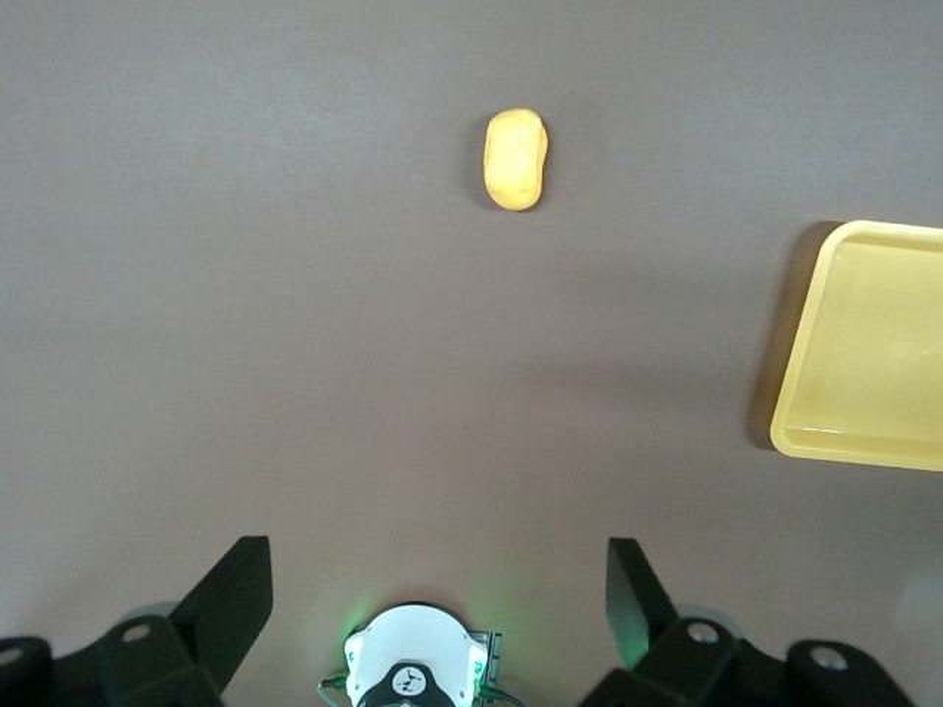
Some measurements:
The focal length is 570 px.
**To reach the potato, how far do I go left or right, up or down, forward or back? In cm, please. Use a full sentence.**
To bring the fingertips to the potato, the gripper must move 4.6cm right, 22.9cm up and 37.2cm forward.

